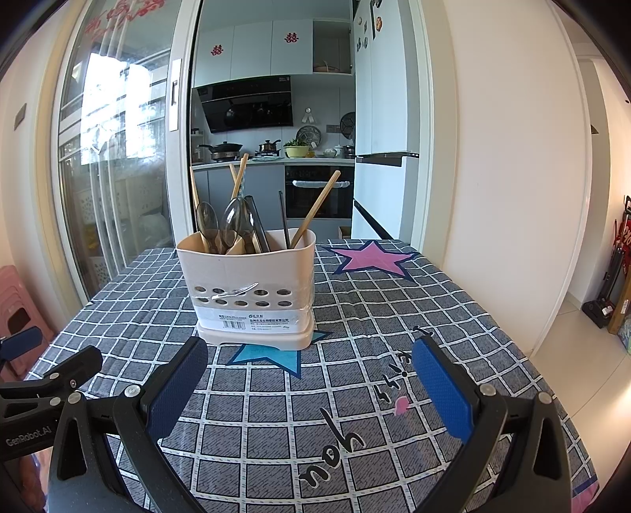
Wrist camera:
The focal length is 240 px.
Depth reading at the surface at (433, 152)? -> Looks like 454 millimetres.
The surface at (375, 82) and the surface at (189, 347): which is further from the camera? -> The surface at (375, 82) sits farther back.
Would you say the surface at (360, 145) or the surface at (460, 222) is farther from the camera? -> Probably the surface at (360, 145).
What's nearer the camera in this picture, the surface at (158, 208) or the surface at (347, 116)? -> That would be the surface at (158, 208).
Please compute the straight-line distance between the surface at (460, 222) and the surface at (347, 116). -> Best guess: 2155 millimetres.
